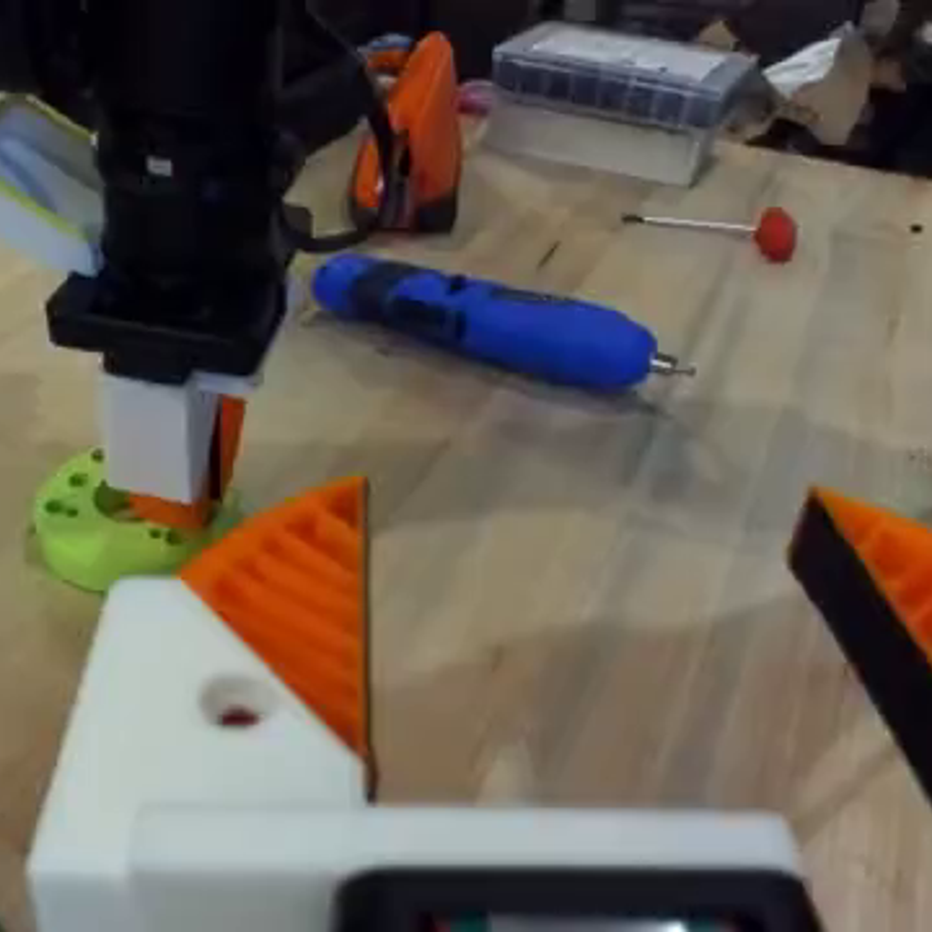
Question: The screwdriver at 485,317 is how far from the camera? Use centimetres. Roughly is fine.
Answer: 53 cm

Question: Looking at the picture, what's the actual width of the screwdriver at 485,317? Use centimetres. Roughly is fine.
Answer: 5 cm

Question: how long is the screwdriver at 485,317 actually, not in the image
Use centimetres. Roughly is fine.
Answer: 22 cm

